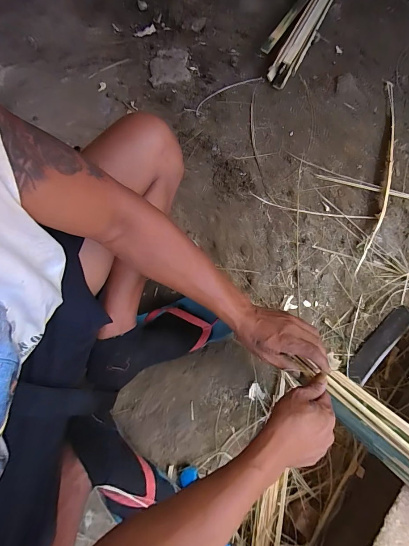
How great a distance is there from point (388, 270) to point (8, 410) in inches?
27.14

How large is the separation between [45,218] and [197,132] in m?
0.576

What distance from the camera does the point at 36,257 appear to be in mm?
330

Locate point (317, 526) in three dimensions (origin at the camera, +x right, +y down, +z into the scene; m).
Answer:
(0.189, 0.403, 0.524)

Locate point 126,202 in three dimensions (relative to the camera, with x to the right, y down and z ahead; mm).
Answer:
(-83, -83, 343)

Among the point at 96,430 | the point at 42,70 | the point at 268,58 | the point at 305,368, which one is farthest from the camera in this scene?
the point at 42,70

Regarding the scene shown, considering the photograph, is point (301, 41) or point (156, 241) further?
point (301, 41)

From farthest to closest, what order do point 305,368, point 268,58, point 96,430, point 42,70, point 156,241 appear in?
point 42,70 → point 268,58 → point 96,430 → point 305,368 → point 156,241

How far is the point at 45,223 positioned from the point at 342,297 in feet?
1.894

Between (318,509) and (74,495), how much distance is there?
384 mm

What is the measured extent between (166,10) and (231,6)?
0.211 metres

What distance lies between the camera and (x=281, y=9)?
0.756 metres

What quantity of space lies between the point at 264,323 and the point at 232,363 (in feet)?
0.696

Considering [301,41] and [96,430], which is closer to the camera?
[96,430]

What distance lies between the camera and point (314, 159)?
26.51 inches

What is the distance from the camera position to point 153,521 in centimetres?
32.8

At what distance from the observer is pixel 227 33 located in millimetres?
806

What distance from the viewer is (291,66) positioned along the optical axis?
716 mm

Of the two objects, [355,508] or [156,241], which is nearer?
[156,241]

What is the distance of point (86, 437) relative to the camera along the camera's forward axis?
1.907 feet

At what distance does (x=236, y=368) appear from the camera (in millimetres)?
637

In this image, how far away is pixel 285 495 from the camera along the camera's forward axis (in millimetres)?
565

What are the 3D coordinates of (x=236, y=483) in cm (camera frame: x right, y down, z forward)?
(3.8, 21.8, 34.9)
